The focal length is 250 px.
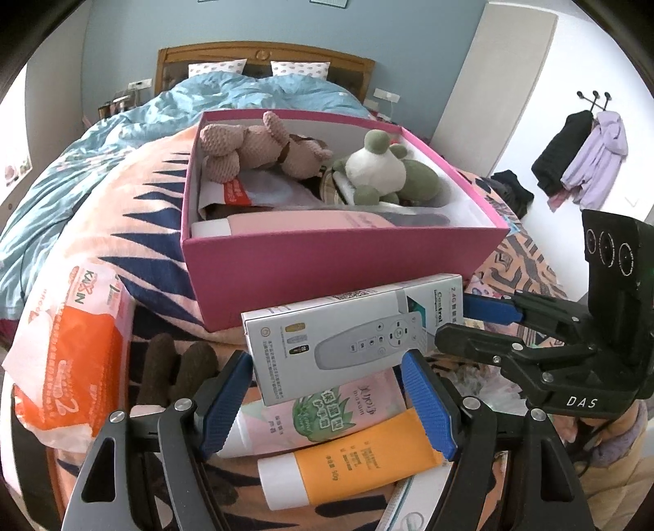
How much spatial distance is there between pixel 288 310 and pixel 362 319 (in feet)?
0.127

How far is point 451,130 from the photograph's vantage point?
184.8cm

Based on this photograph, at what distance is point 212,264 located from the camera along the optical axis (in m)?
0.122

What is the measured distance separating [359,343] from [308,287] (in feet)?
0.193

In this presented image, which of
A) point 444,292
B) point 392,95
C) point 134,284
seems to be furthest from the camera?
point 392,95

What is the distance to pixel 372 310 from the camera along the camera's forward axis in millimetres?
133

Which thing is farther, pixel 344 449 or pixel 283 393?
pixel 344 449

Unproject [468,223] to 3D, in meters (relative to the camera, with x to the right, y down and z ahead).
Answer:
(0.152, -0.071, 0.237)

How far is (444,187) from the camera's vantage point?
0.282 m

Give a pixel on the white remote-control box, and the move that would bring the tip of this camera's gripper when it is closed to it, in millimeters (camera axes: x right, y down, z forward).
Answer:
(356,331), offset (15, -13, -2)

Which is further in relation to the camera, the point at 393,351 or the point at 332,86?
the point at 332,86

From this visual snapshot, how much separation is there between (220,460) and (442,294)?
0.189m

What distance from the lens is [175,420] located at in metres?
0.061

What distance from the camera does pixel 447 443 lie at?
0.061 m

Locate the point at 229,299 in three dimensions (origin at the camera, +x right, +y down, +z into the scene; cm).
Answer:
(-6.3, 0.7, 15.3)

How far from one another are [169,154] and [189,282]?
31.8cm

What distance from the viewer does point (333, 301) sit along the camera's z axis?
0.128 meters

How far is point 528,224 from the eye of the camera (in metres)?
1.290
